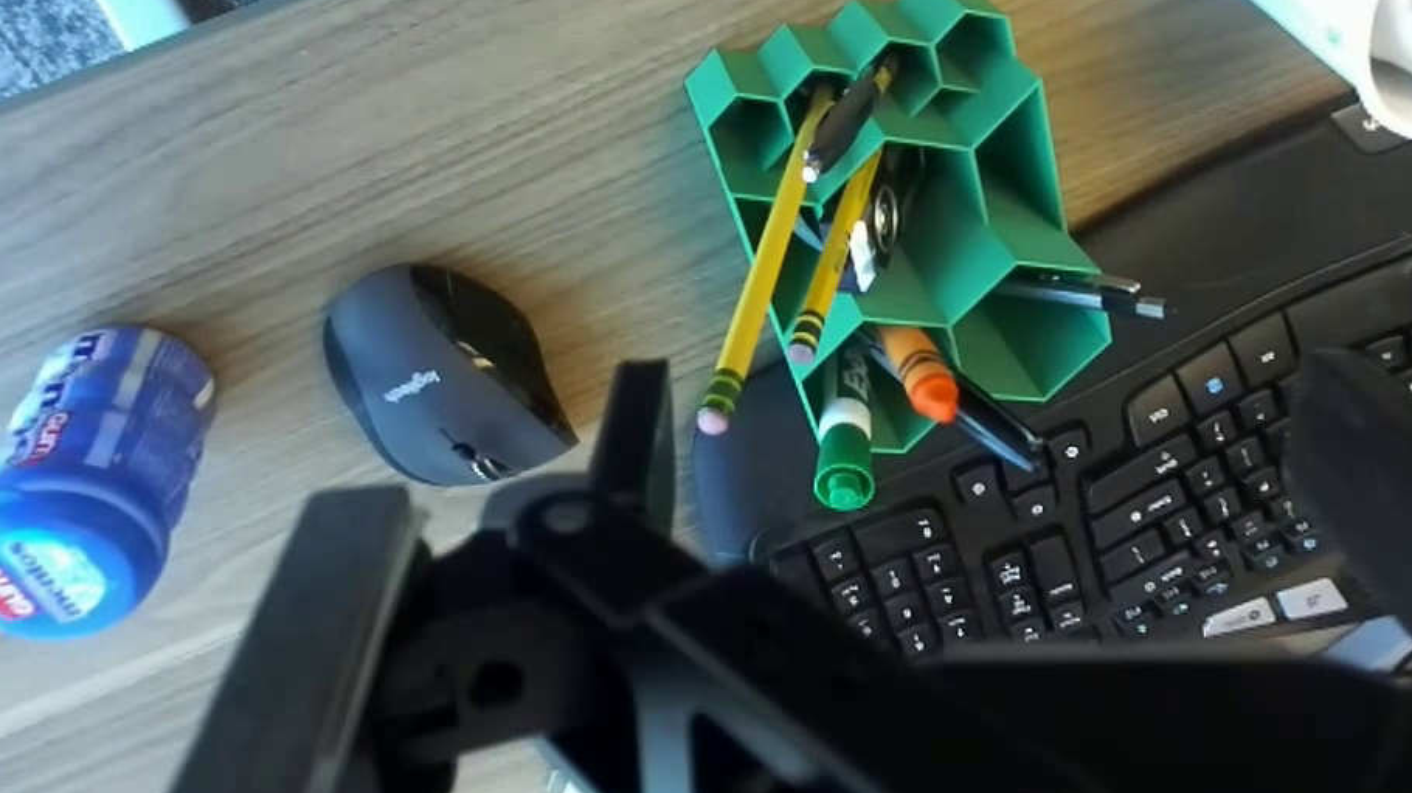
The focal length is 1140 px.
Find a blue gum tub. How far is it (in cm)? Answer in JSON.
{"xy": [83, 466], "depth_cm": 33.4}
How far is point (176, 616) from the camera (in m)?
0.475
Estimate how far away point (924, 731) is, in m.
0.079
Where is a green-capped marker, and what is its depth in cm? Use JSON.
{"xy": [846, 450], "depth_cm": 35.1}
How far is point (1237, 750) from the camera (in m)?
0.087
